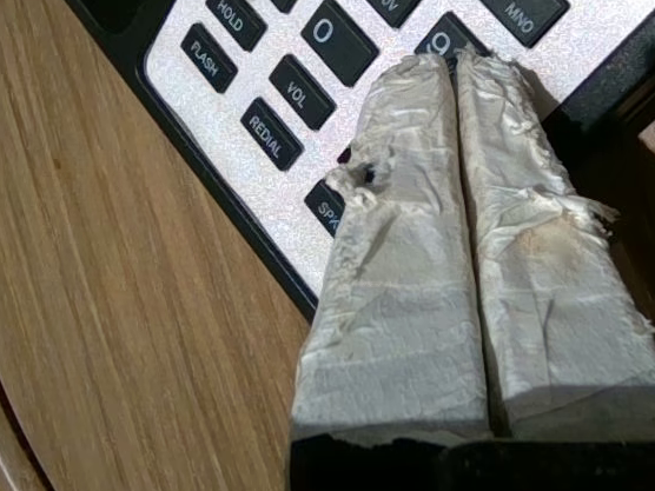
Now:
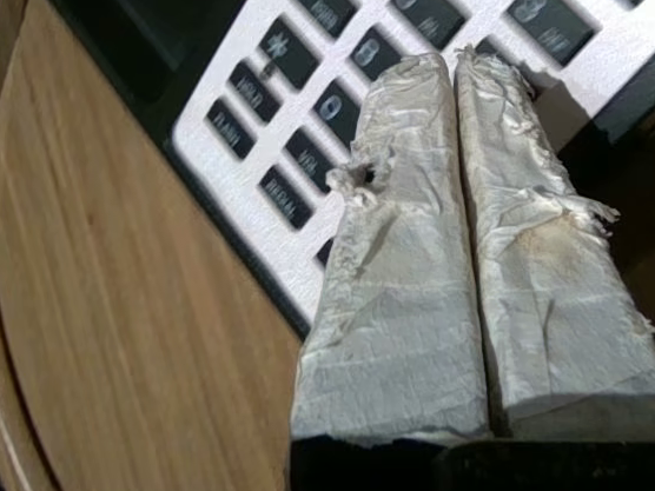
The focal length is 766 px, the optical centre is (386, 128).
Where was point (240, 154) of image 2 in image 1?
[220, 86]
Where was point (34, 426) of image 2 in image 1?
[2, 384]
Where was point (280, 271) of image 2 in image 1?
[265, 216]
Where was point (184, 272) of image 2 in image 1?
[159, 220]
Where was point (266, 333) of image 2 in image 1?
[249, 285]
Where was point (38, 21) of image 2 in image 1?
out of view
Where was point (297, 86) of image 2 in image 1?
[283, 8]
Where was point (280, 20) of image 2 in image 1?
out of view
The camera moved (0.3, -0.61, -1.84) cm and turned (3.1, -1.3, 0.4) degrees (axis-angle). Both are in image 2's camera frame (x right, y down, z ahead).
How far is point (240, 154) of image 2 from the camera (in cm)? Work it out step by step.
Match in image 1: (220, 86)
Lens distortion: small
With the camera's turn undone = (220, 86) rotated by (-3.1, 1.3, -0.4) degrees = (238, 129)
Shift in y = 129 - 154 = -25 px
Pixels from centre = 129 - 128 = 1 px
Depth = (focal length × move down - pixels from centre × move ahead) / shift = (766 × (-0.61) - 1 × (-1.84)) / (-25) = (-467.26 - (-1.84)) / (-25) = -465.42 / (-25) = 18.6 cm
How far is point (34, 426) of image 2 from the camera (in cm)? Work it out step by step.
Match in image 1: (2, 384)
Lens distortion: small
With the camera's turn undone = (2, 384) rotated by (-3.1, 1.3, -0.4) degrees = (18, 430)
Shift in x = 18 - 34 = -16 px
Pixels from centre = 18 - 386 = -368 px
Depth = (focal length × move right - pixels from centre × move ahead) / shift = (766 × 0.3 - (-368) × (-1.84)) / (-16) = (229.8 - 677.12) / (-16) = -447.32 / (-16) = 28.0 cm
